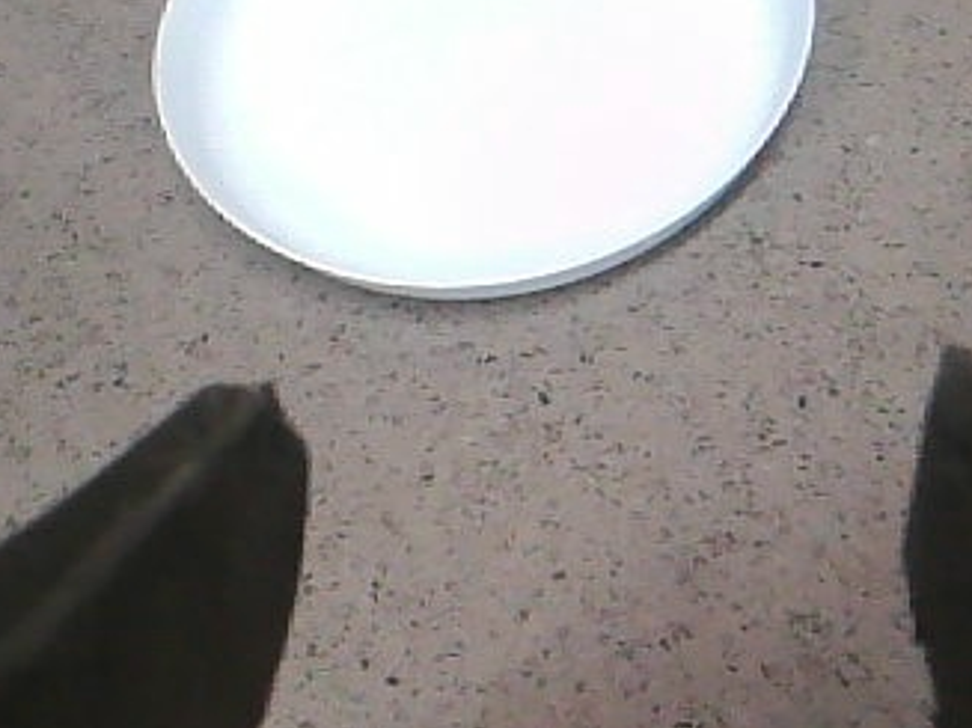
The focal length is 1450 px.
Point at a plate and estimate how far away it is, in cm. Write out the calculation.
Pixel: (494, 34)
Edges: (159, 44), (810, 44)
Span in the image = 810 - 159 = 651 px
Actual span: about 18.1 cm
Distance = focal length * actual span / span in the image = 1450 * 18.1 / 651 = 40.3 cm
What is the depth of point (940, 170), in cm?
38.0
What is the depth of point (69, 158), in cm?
41.4
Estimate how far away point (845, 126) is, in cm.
39.2
